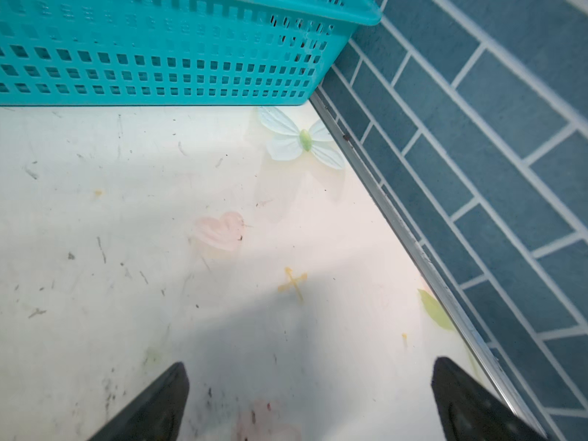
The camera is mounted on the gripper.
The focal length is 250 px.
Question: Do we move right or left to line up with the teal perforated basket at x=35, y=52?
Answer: The teal perforated basket at x=35, y=52? left.

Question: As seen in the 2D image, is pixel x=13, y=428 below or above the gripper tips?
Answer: Pixel x=13, y=428 appears below the gripper tips in the 2D image.

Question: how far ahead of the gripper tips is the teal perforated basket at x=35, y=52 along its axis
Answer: Approximately 4.9 in.

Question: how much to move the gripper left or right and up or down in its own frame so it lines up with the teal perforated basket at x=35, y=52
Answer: Shift 6.8 in to the left and 4.3 in up.

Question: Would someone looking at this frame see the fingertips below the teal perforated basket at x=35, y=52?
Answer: Yes.

